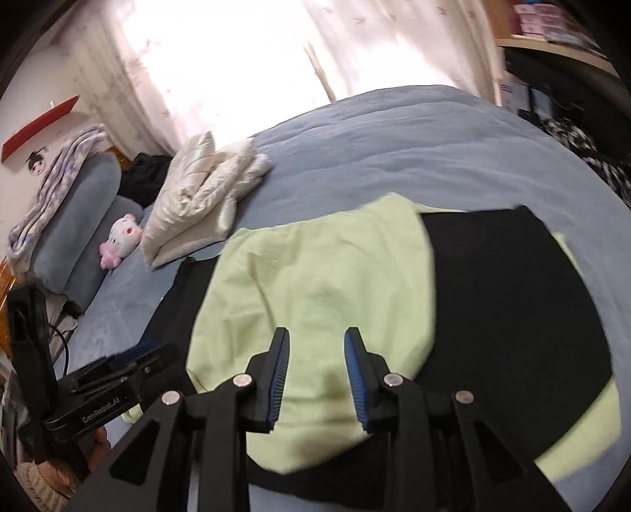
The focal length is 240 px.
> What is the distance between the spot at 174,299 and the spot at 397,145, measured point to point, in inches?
About 19.9 in, straight-line.
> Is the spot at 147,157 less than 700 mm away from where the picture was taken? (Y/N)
N.
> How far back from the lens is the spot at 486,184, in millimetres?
It's roughly 268 mm from the lens.
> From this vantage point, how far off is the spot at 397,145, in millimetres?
426 mm.
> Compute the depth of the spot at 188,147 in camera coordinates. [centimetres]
The camera is 45.7 cm from the spot at 188,147.
